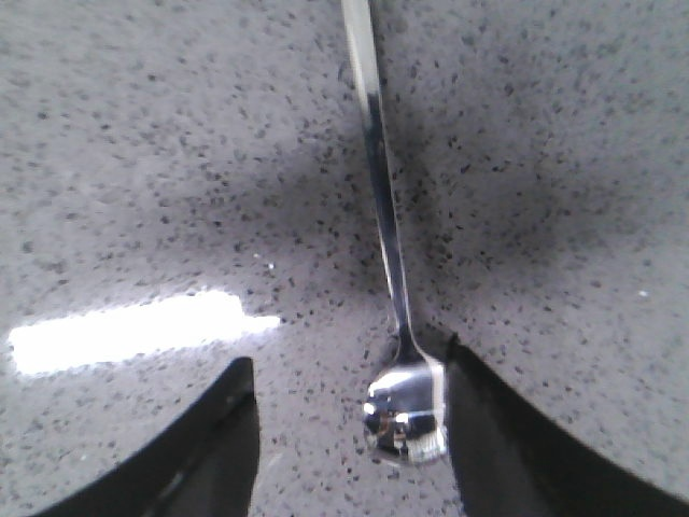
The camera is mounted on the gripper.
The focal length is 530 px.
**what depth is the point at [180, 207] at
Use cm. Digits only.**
17.0

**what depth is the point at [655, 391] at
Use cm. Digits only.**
19.3

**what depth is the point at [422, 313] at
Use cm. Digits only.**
18.1

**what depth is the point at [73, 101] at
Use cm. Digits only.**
16.2

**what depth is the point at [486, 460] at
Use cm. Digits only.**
8.0

